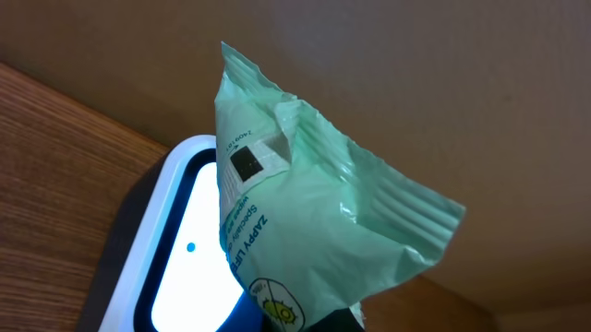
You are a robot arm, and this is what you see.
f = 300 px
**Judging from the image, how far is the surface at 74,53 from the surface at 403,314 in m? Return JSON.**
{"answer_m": 0.419}

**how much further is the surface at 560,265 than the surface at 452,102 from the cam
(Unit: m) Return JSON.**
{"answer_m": 0.211}

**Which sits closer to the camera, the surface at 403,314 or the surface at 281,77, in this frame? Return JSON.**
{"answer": "surface at 281,77"}

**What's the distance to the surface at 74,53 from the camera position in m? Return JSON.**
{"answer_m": 0.169}

